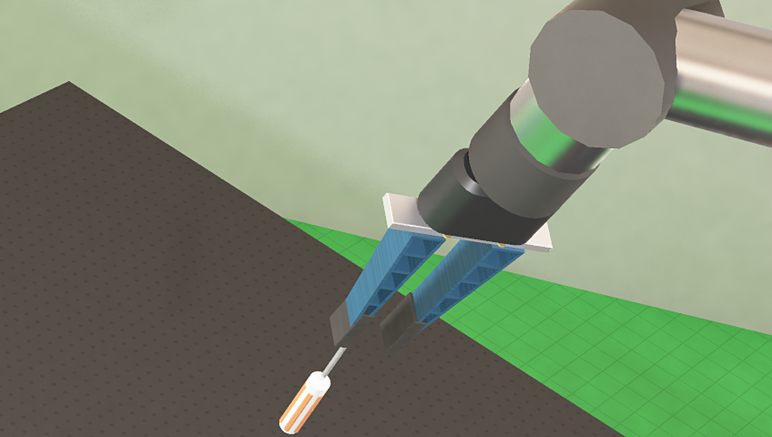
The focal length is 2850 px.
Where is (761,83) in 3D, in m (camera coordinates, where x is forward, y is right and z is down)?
(1.369, 0.180, -0.065)

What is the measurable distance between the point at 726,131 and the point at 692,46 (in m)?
0.046

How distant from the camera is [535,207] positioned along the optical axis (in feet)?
4.835

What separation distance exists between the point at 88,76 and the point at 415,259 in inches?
96.64

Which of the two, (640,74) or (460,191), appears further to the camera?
(460,191)

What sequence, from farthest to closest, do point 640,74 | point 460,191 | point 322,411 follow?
point 322,411 → point 460,191 → point 640,74

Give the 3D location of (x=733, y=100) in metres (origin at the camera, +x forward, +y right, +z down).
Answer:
(1.375, 0.167, -0.057)

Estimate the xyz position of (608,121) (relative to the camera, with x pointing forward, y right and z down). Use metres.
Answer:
(1.394, 0.109, -0.047)

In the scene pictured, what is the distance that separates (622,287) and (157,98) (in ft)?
2.356

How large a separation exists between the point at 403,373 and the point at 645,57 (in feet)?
2.949

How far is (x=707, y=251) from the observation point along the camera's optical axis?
404.3 cm

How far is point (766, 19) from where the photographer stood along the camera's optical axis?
3830 millimetres

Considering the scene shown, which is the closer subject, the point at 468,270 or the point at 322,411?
the point at 468,270

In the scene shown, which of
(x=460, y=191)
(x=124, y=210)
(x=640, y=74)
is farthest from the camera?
(x=124, y=210)

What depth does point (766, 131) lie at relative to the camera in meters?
1.377

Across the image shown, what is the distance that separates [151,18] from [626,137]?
8.367ft

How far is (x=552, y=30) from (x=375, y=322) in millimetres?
918

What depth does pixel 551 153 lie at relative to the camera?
1.443 metres

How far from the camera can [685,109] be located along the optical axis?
1390 millimetres

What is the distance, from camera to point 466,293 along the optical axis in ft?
5.174

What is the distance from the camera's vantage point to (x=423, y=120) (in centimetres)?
395.5

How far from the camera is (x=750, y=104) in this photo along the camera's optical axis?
1372 millimetres

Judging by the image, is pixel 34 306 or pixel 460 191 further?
pixel 34 306
